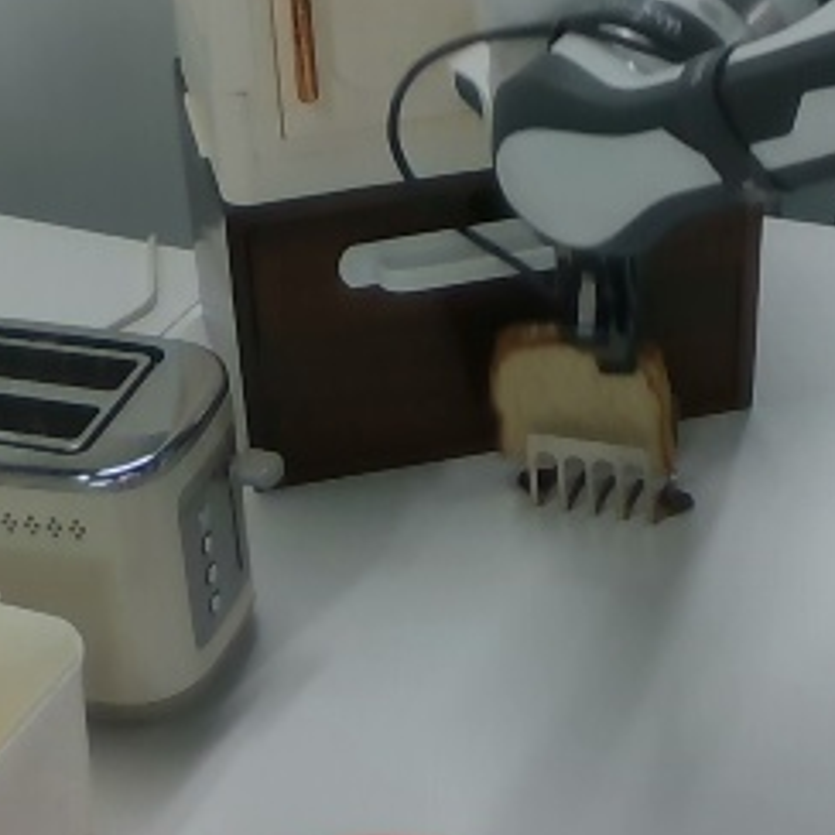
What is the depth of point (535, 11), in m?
1.012
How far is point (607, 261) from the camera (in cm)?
114.1
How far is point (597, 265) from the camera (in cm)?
114.4
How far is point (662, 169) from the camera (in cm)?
90.3
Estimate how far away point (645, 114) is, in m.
0.892
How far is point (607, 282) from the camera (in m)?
1.150
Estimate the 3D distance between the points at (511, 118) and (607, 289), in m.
0.224
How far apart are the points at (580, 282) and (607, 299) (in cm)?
1.8
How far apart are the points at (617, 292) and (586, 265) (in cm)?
3.0
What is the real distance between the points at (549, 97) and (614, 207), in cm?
5.7
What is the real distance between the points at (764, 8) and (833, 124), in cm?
14.4
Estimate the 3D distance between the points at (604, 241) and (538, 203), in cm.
3.4
